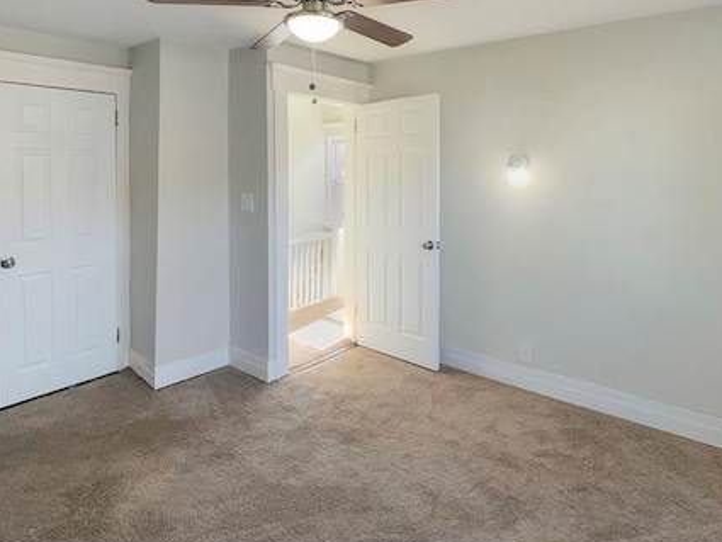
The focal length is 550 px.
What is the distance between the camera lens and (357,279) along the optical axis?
4.68 metres

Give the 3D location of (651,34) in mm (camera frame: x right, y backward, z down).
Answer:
(1644, -3115, -1339)

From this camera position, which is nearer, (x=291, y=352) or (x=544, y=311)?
(x=544, y=311)

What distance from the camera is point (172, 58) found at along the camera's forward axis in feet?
11.8

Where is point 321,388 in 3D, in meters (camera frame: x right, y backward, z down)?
(-0.28, -3.85, 0.83)

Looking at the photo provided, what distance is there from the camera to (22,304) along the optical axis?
3503 millimetres

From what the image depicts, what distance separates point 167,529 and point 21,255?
215 centimetres

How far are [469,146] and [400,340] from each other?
62.9 inches

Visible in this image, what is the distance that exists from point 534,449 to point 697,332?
1.14m

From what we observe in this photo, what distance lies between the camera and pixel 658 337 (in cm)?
327

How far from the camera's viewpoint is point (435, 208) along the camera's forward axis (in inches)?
160

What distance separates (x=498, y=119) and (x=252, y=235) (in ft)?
6.33

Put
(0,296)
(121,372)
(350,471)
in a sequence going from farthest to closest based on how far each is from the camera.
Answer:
(121,372) > (0,296) > (350,471)

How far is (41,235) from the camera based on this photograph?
3548 mm

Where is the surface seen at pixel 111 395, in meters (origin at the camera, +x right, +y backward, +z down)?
(-1.70, -3.67, 0.84)

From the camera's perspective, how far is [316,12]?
2172mm

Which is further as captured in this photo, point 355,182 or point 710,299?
point 355,182

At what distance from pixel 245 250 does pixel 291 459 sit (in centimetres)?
169

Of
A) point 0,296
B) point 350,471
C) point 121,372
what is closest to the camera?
point 350,471

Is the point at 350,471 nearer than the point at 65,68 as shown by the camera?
Yes

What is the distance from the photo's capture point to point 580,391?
142 inches

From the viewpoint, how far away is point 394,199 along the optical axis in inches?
170

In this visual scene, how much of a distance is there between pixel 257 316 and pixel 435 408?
56.4 inches
